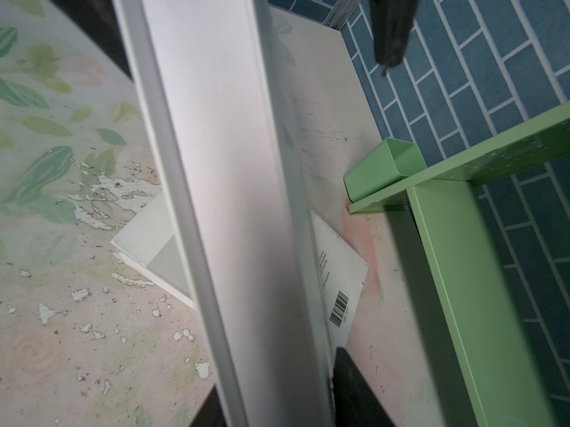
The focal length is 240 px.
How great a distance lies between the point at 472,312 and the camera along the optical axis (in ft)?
0.99

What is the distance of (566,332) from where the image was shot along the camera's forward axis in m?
0.38

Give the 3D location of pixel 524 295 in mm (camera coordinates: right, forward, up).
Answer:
(422, 417, -135)

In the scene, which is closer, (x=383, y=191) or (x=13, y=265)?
(x=13, y=265)

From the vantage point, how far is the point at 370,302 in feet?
1.28

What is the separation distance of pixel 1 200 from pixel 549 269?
0.70 meters

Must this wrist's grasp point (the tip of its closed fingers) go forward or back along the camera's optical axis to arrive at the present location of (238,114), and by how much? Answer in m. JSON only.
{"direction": "back", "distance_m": 0.044}

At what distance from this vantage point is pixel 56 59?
10.26 inches

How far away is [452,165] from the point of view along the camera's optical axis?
0.28m

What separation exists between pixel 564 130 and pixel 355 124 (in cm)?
32.6

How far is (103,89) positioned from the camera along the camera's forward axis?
0.903ft

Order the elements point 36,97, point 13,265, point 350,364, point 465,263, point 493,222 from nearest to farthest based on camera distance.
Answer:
point 350,364
point 13,265
point 36,97
point 465,263
point 493,222

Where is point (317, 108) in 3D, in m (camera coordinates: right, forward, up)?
(0.062, 0.466, 0.185)

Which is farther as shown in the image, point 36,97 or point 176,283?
point 36,97

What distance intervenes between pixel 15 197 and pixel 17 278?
6.7cm

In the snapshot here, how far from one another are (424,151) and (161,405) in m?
0.59

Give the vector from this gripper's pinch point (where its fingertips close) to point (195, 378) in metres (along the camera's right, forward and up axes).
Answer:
(-0.089, 0.143, -0.100)

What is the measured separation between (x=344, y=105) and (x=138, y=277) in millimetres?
473

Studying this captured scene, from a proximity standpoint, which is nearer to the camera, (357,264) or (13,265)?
(13,265)

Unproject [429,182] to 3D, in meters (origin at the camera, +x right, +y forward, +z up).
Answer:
(0.204, 0.342, 0.040)

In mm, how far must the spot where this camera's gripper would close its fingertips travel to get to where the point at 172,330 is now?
192

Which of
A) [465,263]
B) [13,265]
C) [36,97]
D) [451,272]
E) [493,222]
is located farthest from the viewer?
[493,222]

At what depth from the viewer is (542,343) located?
406 millimetres

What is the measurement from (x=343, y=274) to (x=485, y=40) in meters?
0.44

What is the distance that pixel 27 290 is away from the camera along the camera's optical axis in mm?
196

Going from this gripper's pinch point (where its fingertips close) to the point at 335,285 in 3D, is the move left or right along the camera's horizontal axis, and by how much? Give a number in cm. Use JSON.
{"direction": "right", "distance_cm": 6.6}

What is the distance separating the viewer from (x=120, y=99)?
11.09 inches
